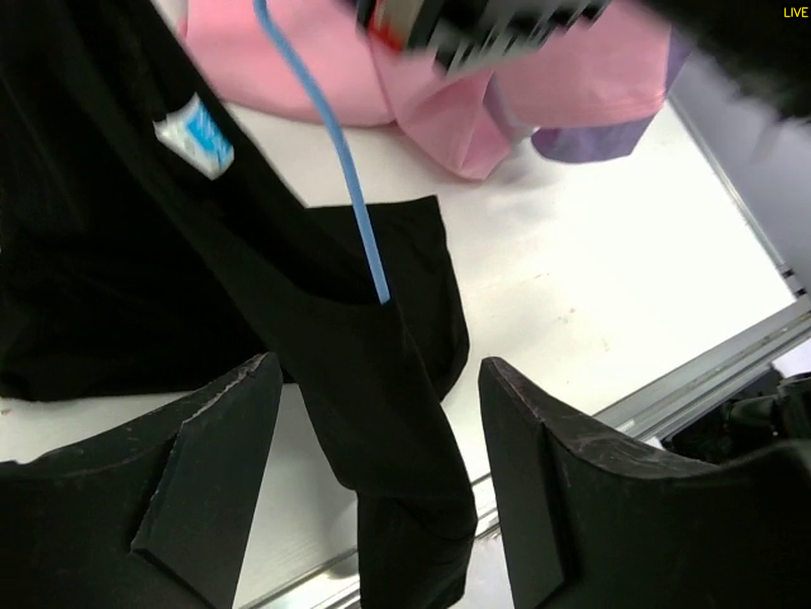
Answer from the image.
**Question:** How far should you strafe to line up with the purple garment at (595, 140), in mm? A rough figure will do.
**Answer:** 192 to the right

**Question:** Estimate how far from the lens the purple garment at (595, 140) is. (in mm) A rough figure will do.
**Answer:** 466

